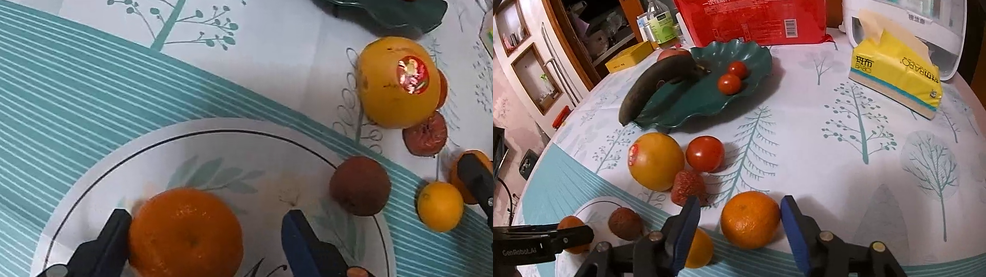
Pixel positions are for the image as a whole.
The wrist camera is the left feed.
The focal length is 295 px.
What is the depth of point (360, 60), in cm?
14.8
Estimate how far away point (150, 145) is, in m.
0.14
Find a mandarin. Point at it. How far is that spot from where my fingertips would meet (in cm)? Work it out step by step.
Where the fingertips would meet: at (202, 217), depth ≈ 13.1 cm
Mandarin: at (185, 244), depth ≈ 9.8 cm
Ahead = object depth - fingertip depth = 9.8 - 13.1 = -3.3 cm
Right of the fingertips ≈ -0.6 cm
Down from the fingertips ≈ 0.1 cm
Straight-line distance = sqrt(ahead^2 + right^2 + down^2) = sqrt((-3.3)^2 + (-0.6)^2 + 0.1^2) = 3.4 cm
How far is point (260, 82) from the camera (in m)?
0.16
